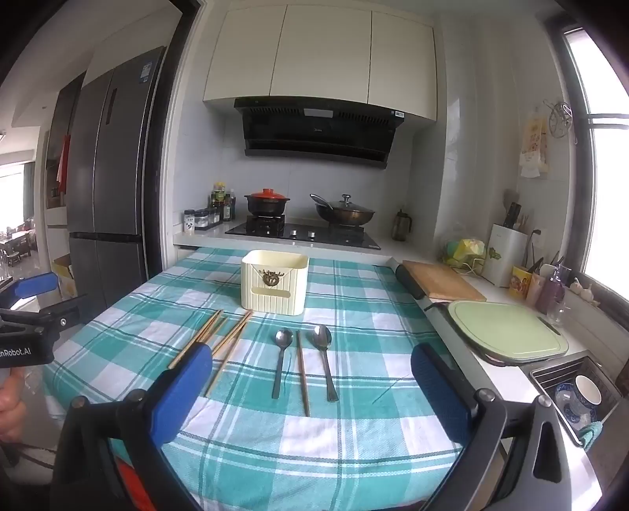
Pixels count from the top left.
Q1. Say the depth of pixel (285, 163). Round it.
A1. 57 inches

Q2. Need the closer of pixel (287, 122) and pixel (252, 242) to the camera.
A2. pixel (252, 242)

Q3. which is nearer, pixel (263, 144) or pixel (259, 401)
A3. pixel (259, 401)

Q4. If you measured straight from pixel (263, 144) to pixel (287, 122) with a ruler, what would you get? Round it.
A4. 8 inches

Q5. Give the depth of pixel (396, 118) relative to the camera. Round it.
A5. 39 inches

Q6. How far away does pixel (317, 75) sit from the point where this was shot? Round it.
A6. 36 inches

